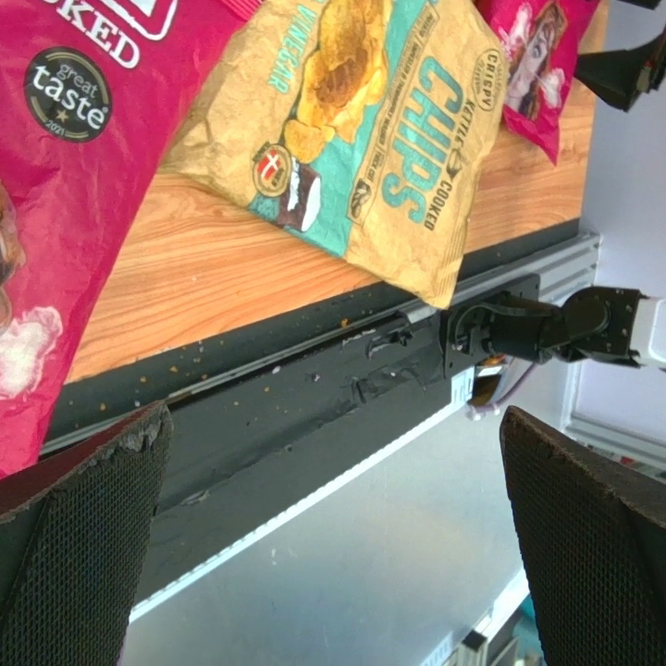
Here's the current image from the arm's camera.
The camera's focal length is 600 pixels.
**What's the z-distance of the CHIPS bag at (339,132) from the camera (mm)?**
It's 371 millimeters away.

